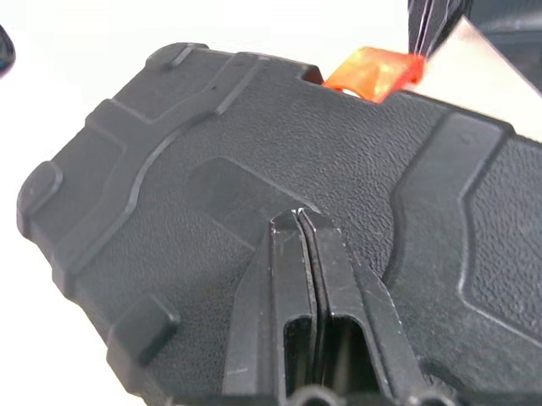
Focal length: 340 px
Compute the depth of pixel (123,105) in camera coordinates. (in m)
0.176

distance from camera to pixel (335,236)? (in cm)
7.5

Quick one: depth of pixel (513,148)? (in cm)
10.7

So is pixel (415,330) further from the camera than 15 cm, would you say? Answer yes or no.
no

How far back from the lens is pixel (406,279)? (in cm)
9.7

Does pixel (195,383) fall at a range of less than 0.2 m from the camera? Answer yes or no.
yes

